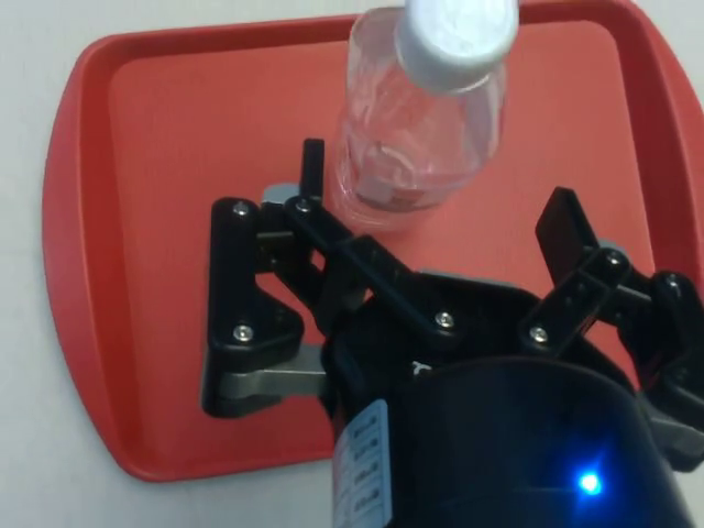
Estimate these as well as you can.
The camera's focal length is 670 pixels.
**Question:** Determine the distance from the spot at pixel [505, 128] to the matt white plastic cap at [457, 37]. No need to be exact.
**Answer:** 24 cm

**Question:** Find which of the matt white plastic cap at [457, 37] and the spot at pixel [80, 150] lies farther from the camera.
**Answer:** the spot at pixel [80, 150]

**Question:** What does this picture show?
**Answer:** It shows a black robotic gripper over a red tray that holds a clear bottle with a white cap.

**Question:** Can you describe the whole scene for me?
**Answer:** A black robotic gripper with two jointed fingers reaches over a red tray on a pale surface. A clear bottle with a white cap stands on the tray near the gripper's left finger. A blue light glows on the gripper's body.

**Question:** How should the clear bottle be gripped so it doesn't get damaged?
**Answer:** Hold it gently around the body, using just enough force to keep it from slipping, since squeezing too hard could dent it.

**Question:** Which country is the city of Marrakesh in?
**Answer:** Marrakesh is in Morocco.

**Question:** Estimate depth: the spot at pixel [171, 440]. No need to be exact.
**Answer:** 39 cm

